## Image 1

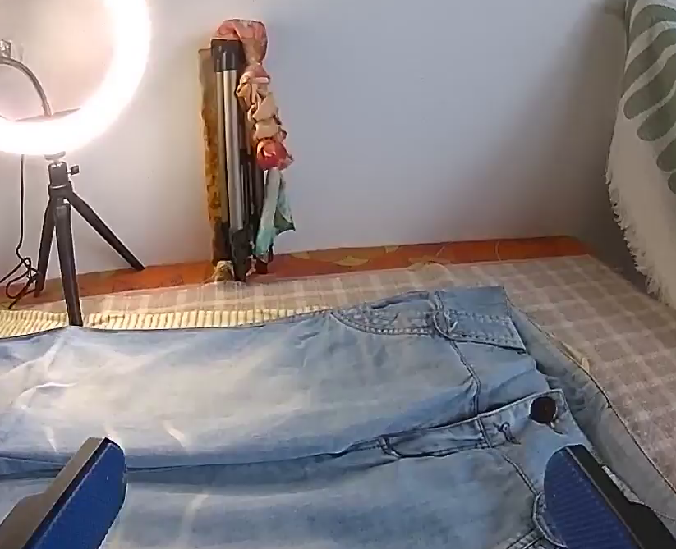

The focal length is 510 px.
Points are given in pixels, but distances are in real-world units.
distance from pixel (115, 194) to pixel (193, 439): 382 millimetres
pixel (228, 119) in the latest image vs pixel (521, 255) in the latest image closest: pixel (228, 119) in the latest image
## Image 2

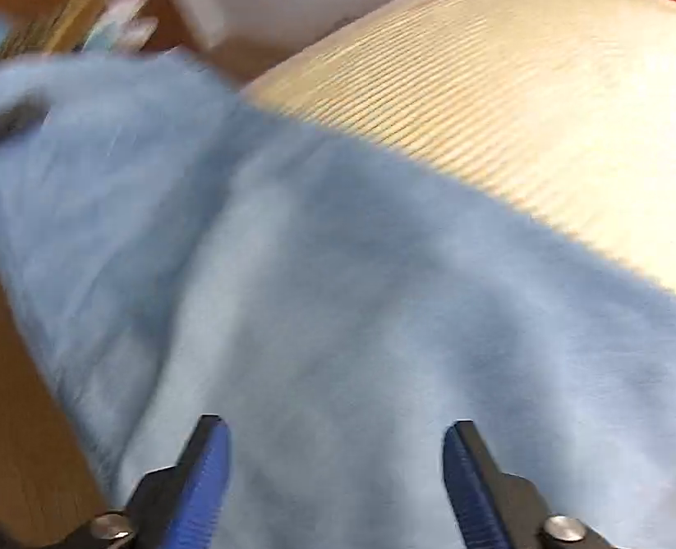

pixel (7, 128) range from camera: 215 millimetres
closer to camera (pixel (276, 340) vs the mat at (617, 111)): pixel (276, 340)
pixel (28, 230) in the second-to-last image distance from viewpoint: 560 millimetres
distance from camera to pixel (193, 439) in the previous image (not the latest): 352 millimetres
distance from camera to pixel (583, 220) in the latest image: 217 millimetres
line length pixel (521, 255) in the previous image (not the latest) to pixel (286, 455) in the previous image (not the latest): 516 millimetres
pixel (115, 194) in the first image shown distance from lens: 598 millimetres
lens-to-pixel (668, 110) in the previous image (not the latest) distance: 539 millimetres
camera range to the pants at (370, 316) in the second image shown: 204 millimetres
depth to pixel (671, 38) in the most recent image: 298 millimetres
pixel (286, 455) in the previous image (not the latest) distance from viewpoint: 348 millimetres
